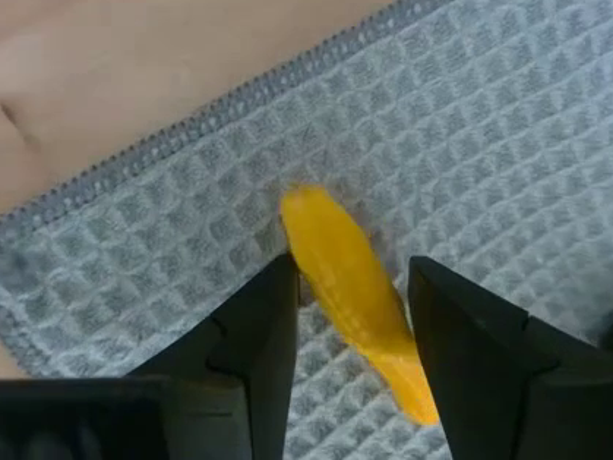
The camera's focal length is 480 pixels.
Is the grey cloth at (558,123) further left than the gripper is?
no
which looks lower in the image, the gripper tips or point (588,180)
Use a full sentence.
In the image, the gripper tips appear lower than point (588,180).
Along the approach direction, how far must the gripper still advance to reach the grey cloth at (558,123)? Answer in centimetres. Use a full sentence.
Counting only the direction the gripper points, the grey cloth at (558,123) is ahead of the jaw tips by 1.7 cm.
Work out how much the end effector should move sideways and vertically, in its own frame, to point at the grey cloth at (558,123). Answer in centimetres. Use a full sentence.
To line the gripper up with the grey cloth at (558,123) in its own frame, it should move 4.7 cm to the right and 3.2 cm up.
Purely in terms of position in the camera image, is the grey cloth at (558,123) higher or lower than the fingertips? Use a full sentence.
The grey cloth at (558,123) is higher in the camera image.
